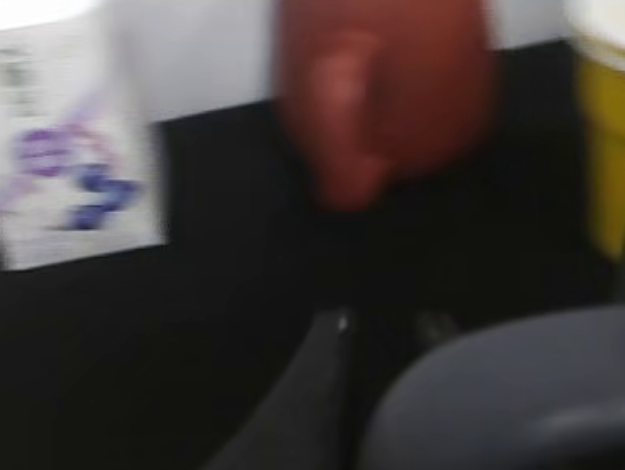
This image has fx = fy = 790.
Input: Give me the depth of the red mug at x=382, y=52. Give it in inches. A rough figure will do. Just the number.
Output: 10
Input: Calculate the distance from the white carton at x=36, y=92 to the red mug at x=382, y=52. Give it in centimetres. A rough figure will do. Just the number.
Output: 11
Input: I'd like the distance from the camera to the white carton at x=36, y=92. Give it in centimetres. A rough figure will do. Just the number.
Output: 25
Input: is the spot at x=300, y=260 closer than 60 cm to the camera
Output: Yes.
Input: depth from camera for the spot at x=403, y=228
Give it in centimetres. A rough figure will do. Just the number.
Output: 28
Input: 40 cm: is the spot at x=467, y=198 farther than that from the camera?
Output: No.
